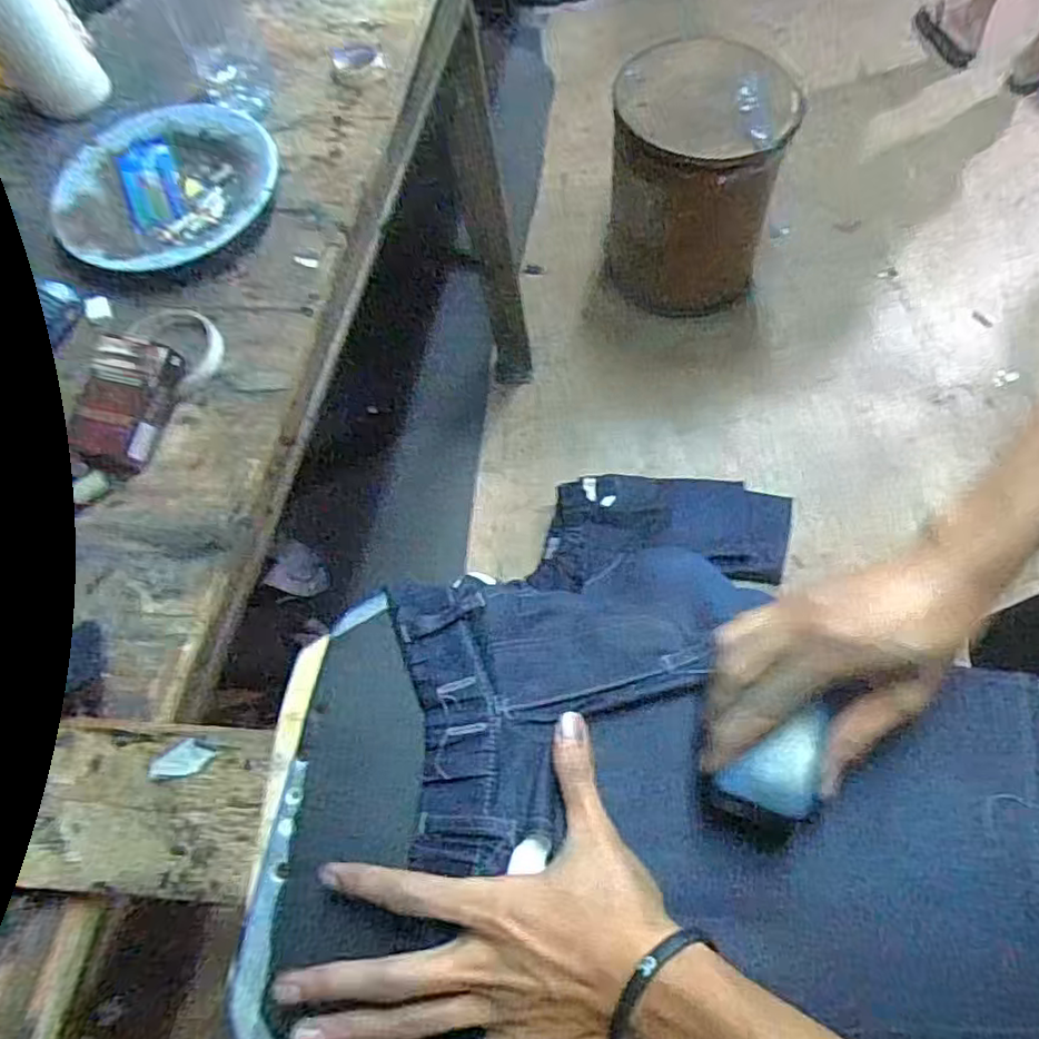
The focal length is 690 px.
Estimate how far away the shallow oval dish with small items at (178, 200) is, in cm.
63.1
